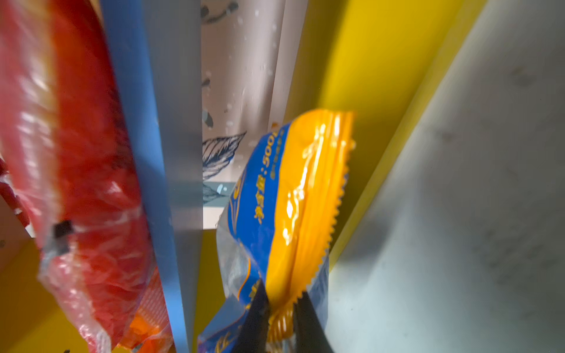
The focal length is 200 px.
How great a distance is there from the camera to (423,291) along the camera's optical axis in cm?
10.6

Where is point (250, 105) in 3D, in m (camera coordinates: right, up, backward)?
(-0.073, 0.151, -0.473)

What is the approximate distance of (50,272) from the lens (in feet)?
0.27

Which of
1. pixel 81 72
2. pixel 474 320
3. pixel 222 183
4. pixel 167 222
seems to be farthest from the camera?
pixel 222 183

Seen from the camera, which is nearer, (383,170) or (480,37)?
(480,37)

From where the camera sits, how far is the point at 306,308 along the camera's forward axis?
0.239 ft

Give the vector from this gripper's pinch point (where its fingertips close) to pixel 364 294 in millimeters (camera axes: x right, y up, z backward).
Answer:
(62, -33, -52)

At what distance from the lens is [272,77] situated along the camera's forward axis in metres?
0.45

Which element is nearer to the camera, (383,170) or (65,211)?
(65,211)

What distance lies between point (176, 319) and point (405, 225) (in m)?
0.20

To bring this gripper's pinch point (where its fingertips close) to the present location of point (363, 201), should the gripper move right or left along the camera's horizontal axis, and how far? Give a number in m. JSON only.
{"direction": "right", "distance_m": 0.060}

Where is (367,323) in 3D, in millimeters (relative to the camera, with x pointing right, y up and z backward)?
(62, -101, -143)

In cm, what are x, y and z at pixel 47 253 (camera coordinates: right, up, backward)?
(-8.7, -2.8, -7.4)

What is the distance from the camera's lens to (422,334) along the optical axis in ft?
0.34

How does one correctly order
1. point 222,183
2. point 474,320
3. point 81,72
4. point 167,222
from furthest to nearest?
1. point 222,183
2. point 167,222
3. point 474,320
4. point 81,72

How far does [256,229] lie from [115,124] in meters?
0.07

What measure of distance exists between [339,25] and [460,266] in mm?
178

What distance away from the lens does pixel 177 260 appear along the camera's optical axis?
0.14 m

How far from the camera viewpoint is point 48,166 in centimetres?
6.4

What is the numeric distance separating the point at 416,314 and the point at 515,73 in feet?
0.38

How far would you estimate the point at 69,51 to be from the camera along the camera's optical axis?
58 millimetres

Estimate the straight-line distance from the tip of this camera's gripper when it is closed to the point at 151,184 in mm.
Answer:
77

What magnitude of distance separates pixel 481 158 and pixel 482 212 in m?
0.02

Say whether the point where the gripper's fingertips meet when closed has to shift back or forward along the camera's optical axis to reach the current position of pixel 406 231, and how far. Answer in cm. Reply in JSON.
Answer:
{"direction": "forward", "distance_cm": 2.2}

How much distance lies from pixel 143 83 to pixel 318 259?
3.51 inches

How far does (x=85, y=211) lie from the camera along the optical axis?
78 millimetres
